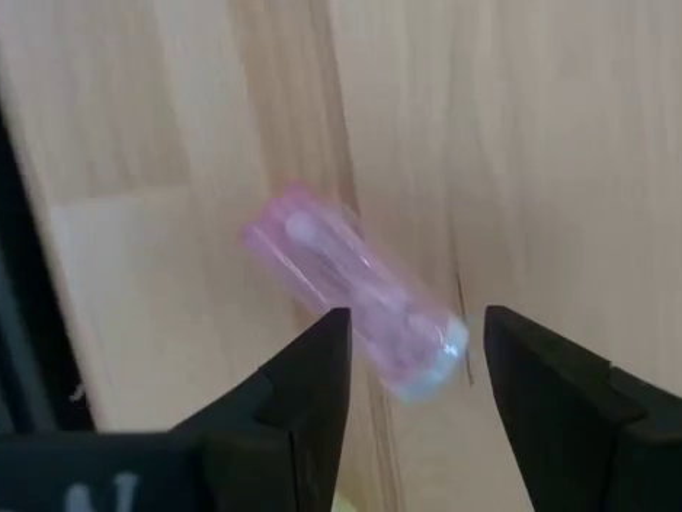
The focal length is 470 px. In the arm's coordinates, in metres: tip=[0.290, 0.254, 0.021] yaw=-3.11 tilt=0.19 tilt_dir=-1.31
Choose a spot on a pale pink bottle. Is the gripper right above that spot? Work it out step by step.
Pale pink bottle: pixel (346, 285)
Spot straight below the gripper: (414, 302)
Error right in the image: about -0.019 m
Error up in the image: about 0.005 m
Image right, in the arm's axes = (cos(yaw), sin(yaw)) = (cos(-3.11), sin(-3.11)) = (-1.000, -0.032)
Image up, in the arm's axes = (-sin(yaw), cos(yaw)) = (0.032, -1.000)
Move = error right * image right + error up * image up = -0.019 * (-1.000, -0.032) + 0.005 * (0.032, -1.000) = (0.019, -0.004) m
New position = tip + move = (0.290, 0.254) + (0.019, -0.004) = (0.309, 0.250) m
Length of the move = sqrt(0.019^2 + (-0.004)^2) = 0.019 m
Lined up (within 0.02 m)? 0.019 < 0.02, so yes
